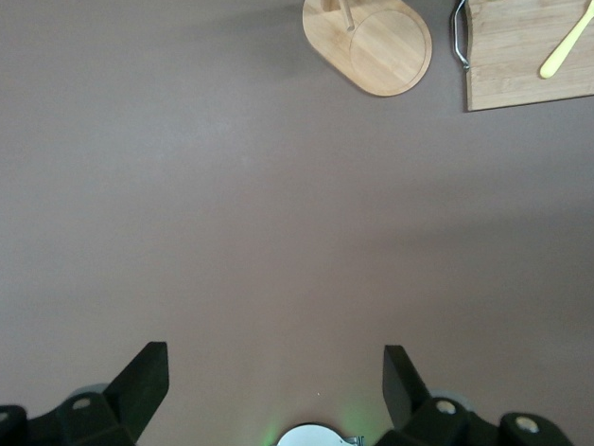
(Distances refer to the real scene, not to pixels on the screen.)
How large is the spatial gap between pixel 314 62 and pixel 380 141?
6.58 inches

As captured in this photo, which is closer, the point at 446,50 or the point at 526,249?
the point at 446,50

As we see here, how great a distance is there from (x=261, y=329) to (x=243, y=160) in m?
0.309

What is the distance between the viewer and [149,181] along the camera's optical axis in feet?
2.084

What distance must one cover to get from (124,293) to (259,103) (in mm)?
421

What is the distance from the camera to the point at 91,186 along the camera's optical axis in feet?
2.101

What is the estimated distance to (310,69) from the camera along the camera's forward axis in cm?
59.3

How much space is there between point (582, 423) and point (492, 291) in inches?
12.99

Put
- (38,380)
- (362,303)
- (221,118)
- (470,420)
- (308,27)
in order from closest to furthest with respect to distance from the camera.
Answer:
1. (470,420)
2. (308,27)
3. (221,118)
4. (362,303)
5. (38,380)

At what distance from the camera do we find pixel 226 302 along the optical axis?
0.672 metres

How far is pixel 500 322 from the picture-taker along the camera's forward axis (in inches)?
25.99

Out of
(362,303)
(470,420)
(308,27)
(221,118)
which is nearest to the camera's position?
(470,420)

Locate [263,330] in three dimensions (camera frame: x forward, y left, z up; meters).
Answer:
(0.680, 0.062, -0.199)

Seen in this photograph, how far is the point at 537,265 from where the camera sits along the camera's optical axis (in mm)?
639

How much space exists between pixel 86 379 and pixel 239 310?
34.4 cm

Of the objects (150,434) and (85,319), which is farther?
(150,434)

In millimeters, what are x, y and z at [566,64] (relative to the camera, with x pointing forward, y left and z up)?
(562, -415, 244)

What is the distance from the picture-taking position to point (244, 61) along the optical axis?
0.594 metres

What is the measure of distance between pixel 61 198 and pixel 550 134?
84.2cm

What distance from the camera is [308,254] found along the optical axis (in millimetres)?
650

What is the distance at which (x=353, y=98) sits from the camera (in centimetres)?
59.9

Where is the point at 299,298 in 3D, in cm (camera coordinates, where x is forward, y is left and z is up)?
(66.6, -0.4, -13.8)

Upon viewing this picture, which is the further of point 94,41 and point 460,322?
point 460,322
